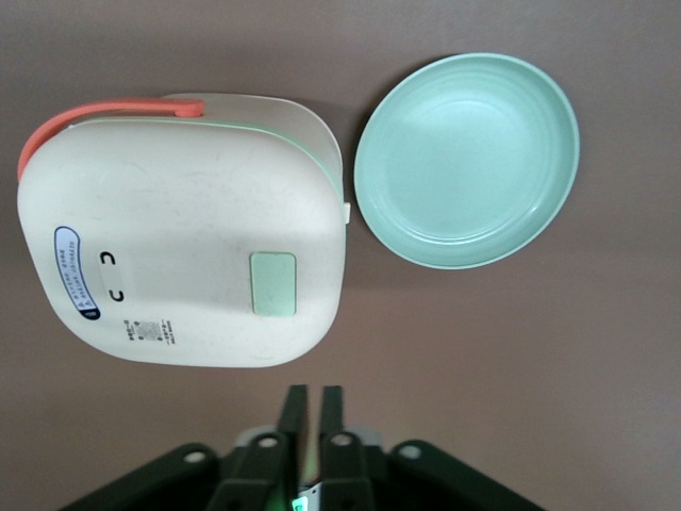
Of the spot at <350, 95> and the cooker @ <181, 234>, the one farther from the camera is the spot at <350, 95>.
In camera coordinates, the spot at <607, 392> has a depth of 53.5 cm.
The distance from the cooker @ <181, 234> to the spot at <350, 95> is 21.4 cm.
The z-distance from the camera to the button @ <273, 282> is 23.7 cm.
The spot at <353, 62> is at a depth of 35.0 cm.
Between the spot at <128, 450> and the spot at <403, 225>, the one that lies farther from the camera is the spot at <128, 450>.
